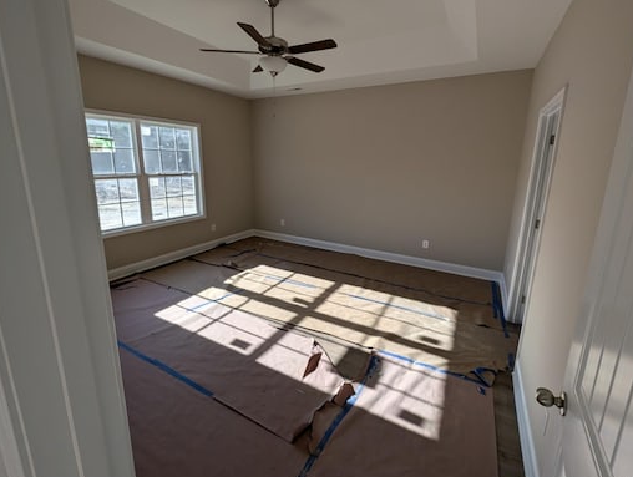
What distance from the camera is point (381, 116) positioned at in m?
4.30

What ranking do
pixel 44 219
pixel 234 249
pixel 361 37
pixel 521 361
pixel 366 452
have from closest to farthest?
pixel 44 219 < pixel 366 452 < pixel 521 361 < pixel 361 37 < pixel 234 249

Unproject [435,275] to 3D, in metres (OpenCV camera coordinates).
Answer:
(1.63, 0.49, 4.25)

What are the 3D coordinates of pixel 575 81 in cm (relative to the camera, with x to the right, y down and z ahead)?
(144, -88, 163)

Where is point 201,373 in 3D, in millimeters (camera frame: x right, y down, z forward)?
(-875, 1013, 2491)

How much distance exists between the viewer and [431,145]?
13.3ft

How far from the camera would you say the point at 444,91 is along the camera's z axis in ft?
12.5

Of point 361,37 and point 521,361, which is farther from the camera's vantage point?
point 361,37

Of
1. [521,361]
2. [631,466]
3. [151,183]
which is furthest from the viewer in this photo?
[151,183]

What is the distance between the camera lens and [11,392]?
17.4 inches

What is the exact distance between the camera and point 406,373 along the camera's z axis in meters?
2.48

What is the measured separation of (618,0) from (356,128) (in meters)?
3.53

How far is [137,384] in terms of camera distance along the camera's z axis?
2.39 m

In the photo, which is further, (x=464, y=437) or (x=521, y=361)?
(x=521, y=361)

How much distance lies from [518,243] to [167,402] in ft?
10.7

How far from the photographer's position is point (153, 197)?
4410mm

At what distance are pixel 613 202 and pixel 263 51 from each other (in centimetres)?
278

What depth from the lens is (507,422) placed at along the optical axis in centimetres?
207

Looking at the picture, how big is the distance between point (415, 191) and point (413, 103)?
3.87 feet

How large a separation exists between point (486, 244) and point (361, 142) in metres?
2.23

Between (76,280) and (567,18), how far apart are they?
2.87m

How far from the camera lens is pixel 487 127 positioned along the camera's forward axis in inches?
144

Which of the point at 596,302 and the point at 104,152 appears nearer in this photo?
the point at 596,302
